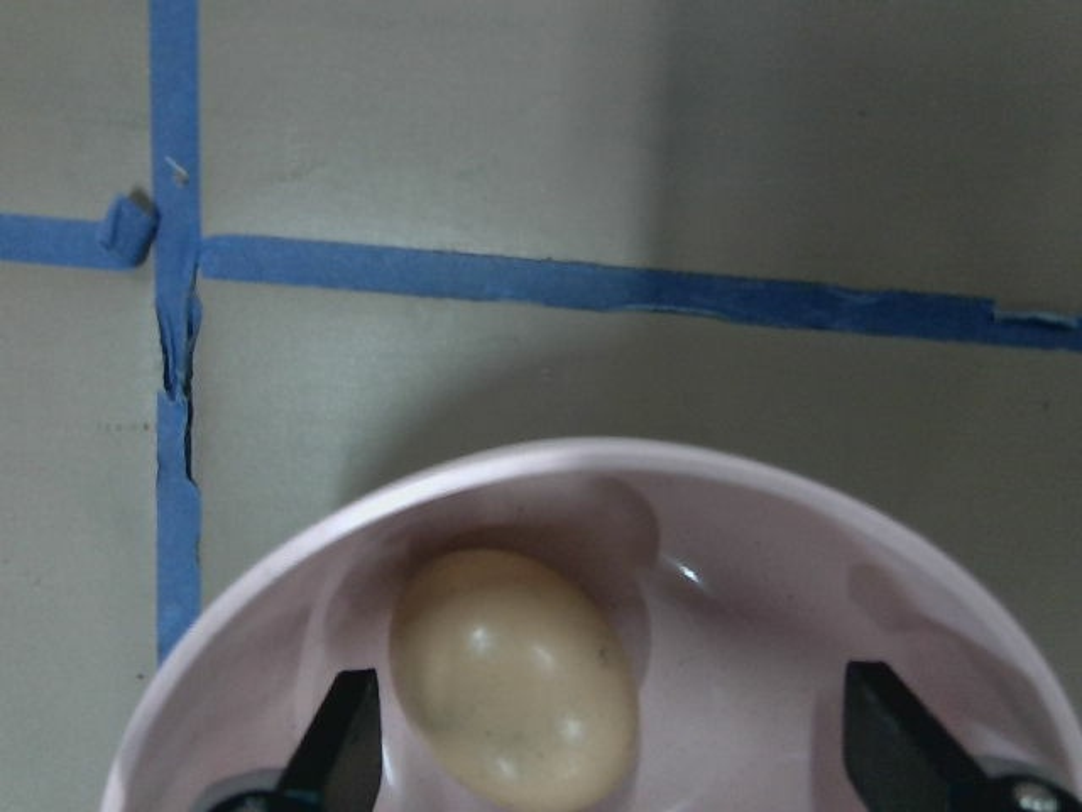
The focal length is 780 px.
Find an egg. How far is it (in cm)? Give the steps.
Location: (513, 675)
Endpoints: (394, 680), (634, 680)
Apparent size = 634 - 394 = 240 px
Real size ≈ 4.8 cm
Distance from the camera = focal length × real size / apparent size = 780 × 4.8 / 240 = 15.6 cm
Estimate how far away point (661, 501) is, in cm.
16.6
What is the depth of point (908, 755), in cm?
12.0
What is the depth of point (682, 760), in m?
0.181
